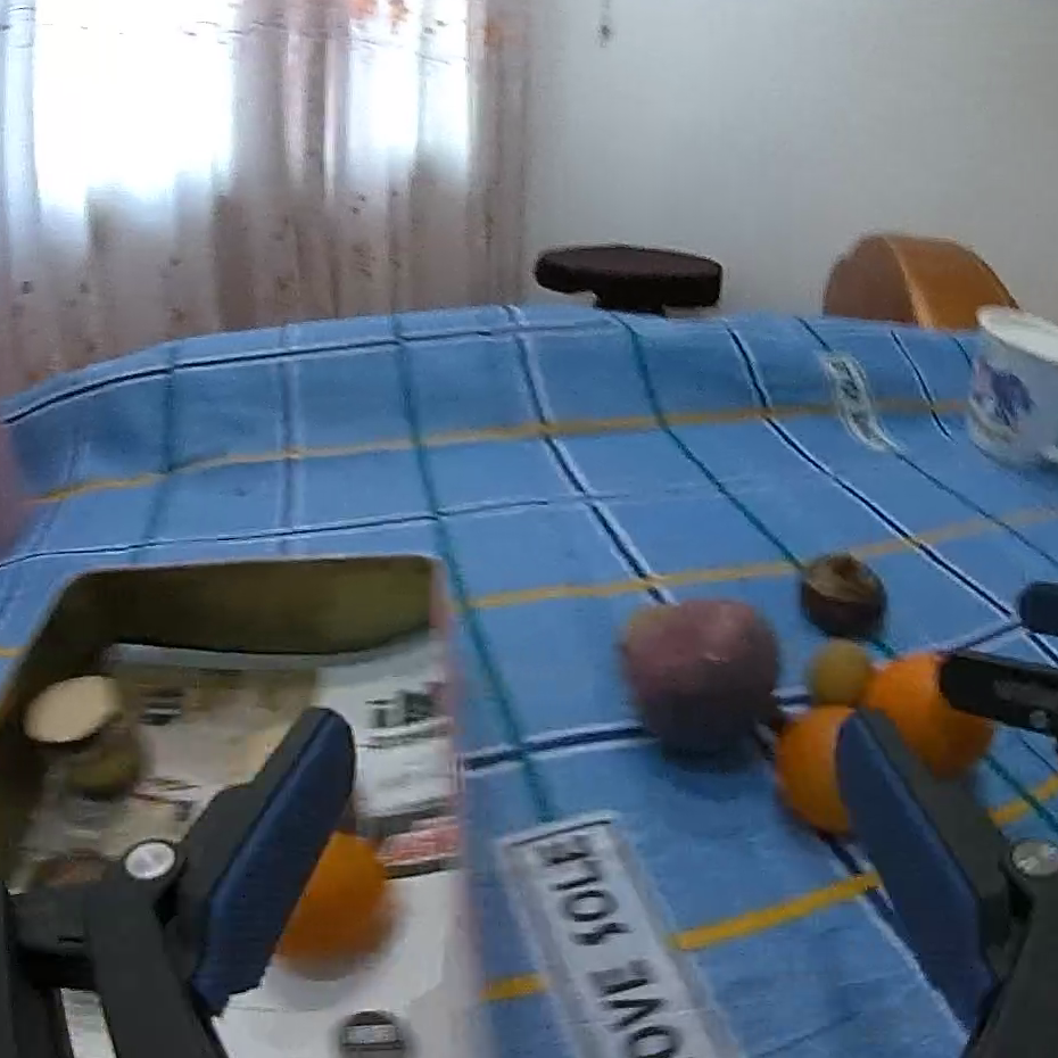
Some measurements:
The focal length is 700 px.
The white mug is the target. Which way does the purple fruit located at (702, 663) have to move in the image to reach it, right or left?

right

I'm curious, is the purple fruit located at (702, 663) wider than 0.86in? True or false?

true

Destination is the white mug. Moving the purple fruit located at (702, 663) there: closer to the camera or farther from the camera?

farther

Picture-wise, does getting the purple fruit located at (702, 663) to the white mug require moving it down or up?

up

